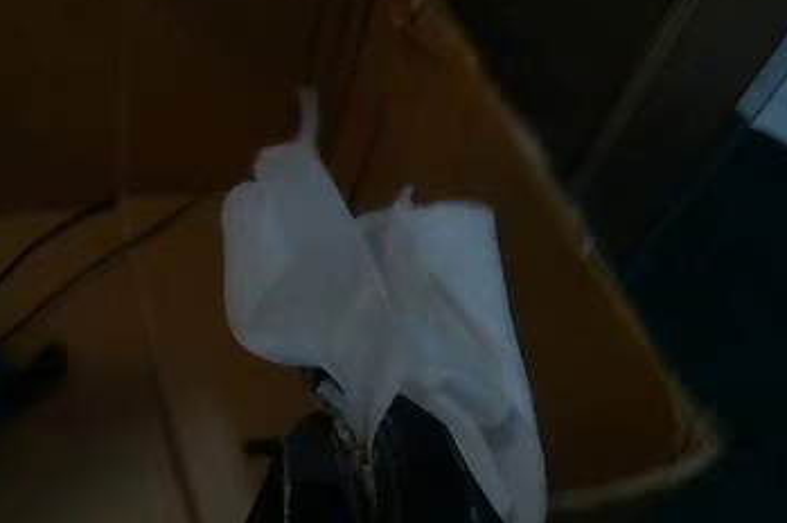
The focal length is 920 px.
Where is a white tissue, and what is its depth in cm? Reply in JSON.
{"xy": [386, 298], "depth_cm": 11.7}
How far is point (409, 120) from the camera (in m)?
0.410
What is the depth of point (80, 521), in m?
0.382
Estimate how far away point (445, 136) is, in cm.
38.0
